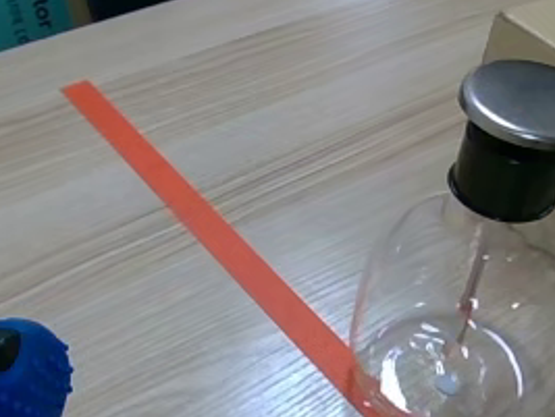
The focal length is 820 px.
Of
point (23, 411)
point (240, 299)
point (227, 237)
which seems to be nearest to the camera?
point (23, 411)

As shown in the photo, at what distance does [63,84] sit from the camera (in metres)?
0.543

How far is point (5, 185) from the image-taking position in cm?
46.8

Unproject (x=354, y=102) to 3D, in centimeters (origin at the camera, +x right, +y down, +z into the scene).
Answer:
(5.0, -6.7, 53.5)

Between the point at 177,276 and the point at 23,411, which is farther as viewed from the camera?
the point at 177,276

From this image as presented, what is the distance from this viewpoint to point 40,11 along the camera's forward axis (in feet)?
2.157

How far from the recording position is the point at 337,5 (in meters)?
0.625

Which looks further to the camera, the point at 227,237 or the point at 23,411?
the point at 227,237

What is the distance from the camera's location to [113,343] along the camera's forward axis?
385 millimetres

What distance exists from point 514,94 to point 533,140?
0.022m

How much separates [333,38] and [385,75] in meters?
0.054

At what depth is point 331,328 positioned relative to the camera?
394 millimetres

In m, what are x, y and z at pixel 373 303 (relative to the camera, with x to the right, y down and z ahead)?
(0.040, 0.041, 0.342)

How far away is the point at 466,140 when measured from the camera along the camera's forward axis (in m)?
0.285

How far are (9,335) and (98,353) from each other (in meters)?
0.293

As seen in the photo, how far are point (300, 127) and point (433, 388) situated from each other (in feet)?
0.711

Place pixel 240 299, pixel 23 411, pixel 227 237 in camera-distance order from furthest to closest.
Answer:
pixel 227 237
pixel 240 299
pixel 23 411

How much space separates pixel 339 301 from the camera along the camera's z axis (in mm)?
408

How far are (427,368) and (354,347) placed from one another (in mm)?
37

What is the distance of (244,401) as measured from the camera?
1.185ft

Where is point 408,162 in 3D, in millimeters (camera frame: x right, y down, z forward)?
(78, -26, 491)

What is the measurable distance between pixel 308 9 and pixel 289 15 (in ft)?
0.053
